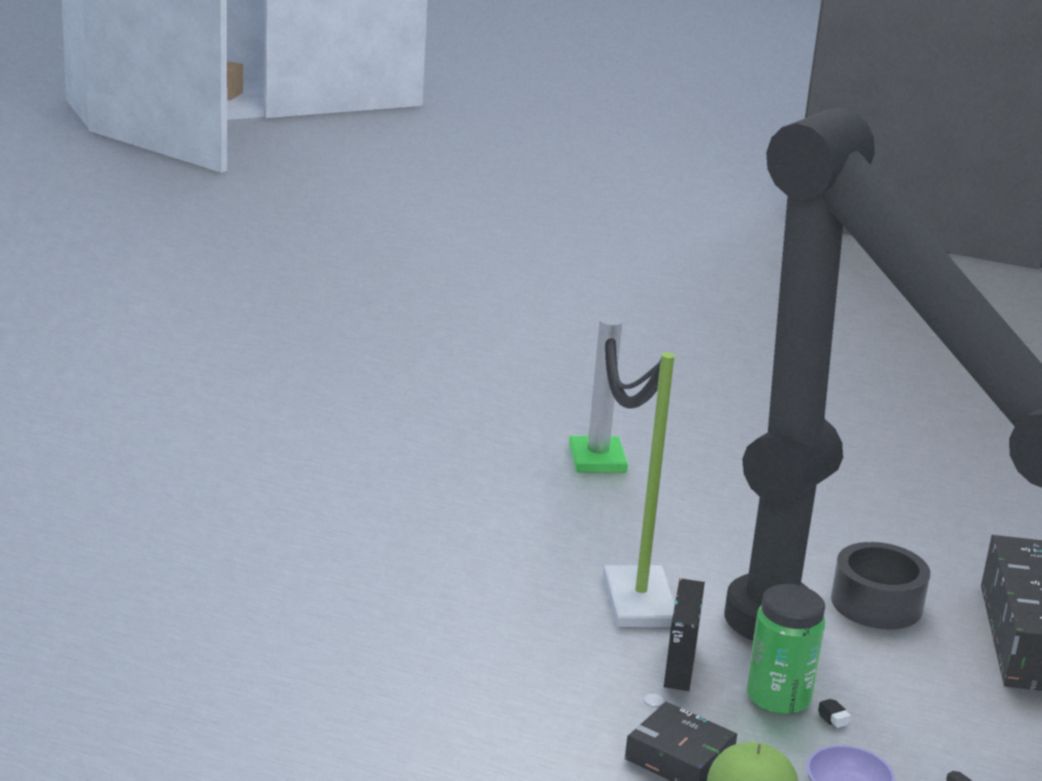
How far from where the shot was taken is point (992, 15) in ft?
9.011

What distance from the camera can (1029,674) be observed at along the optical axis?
71.85 inches

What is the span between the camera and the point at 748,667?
1.835 metres

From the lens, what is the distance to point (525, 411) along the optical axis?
91.12 inches

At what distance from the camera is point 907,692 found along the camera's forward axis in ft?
5.956

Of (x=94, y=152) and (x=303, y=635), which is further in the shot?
(x=94, y=152)

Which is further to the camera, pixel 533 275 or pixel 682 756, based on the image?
pixel 533 275

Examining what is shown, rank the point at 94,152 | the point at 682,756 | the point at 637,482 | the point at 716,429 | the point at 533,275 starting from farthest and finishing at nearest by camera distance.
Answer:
1. the point at 94,152
2. the point at 533,275
3. the point at 716,429
4. the point at 637,482
5. the point at 682,756

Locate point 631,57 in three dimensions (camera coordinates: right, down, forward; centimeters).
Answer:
(23.4, -70.3, 383.1)

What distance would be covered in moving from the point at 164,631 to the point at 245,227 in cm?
111.1

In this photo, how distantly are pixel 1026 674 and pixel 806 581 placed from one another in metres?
0.267

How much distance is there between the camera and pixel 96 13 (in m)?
3.058

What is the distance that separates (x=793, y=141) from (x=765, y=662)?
0.497 meters

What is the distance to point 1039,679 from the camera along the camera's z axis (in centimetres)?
182.6

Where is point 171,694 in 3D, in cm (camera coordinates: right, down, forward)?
(-33.3, 29.0, 172.9)

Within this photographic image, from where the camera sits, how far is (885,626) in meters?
1.914

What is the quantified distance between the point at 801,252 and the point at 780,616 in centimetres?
34.5
